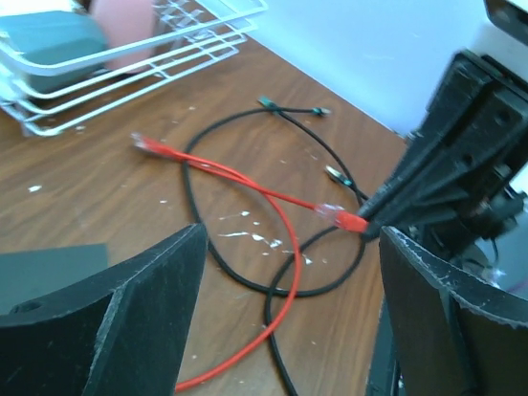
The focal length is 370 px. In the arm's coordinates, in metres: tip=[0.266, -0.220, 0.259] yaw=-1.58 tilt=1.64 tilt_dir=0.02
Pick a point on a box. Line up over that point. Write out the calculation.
Box: at (48, 269)
Where the gripper would land: below the image
Gap right in the image ~ -0.125 m
Gap up in the image ~ 0.072 m
Image right, in the arm's axes = (cos(yaw), sin(yaw)) = (cos(-1.58), sin(-1.58)) = (-0.009, -1.000)
Image up, in the arm's axes = (-sin(yaw), cos(yaw)) = (1.000, -0.009)
Move = gap right * image right + gap up * image up = -0.125 * (-0.009, -1.000) + 0.072 * (1.000, -0.009) = (0.073, 0.124) m
New position = tip + move = (0.266, -0.220) + (0.073, 0.124) = (0.339, -0.096) m
Length of the move = sqrt(0.073**2 + 0.124**2) = 0.144 m
Lined up before the move (within 0.02 m)? 0.144 >= 0.02, so no
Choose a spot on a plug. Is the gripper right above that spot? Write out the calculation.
Plug: at (349, 219)
Where the gripper would land: below the image
Gap right in the image ~ 0.051 m
Gap up in the image ~ 0.049 m
Image right, in the arm's axes = (cos(yaw), sin(yaw)) = (cos(-1.58), sin(-1.58)) = (-0.009, -1.000)
Image up, in the arm's axes = (-sin(yaw), cos(yaw)) = (1.000, -0.009)
Move = gap right * image right + gap up * image up = 0.051 * (-0.009, -1.000) + 0.049 * (1.000, -0.009) = (0.049, -0.051) m
New position = tip + move = (0.266, -0.220) + (0.049, -0.051) = (0.315, -0.271) m
Length of the move = sqrt(0.049**2 + (-0.051)**2) = 0.071 m
Lined up (within 0.02 m)? 0.071 >= 0.02, so no
